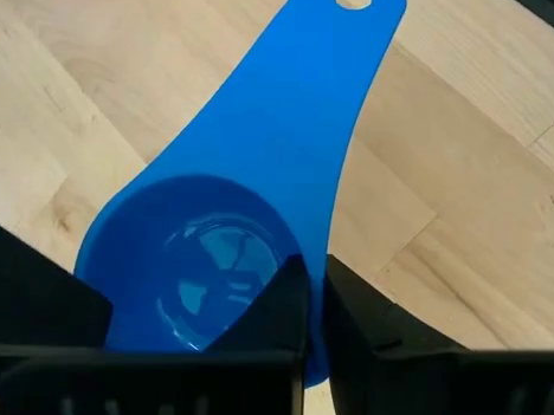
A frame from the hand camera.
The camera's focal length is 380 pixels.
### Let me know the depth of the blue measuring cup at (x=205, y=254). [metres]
0.126 metres.

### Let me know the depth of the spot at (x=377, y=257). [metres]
0.184 metres.

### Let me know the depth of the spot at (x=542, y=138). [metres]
0.161 metres.

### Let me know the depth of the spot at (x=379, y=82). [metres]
0.185 metres.

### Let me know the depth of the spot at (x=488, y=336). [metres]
0.167 metres.

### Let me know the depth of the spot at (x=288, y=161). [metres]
0.109 metres.

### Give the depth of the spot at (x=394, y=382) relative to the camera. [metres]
0.051 metres.

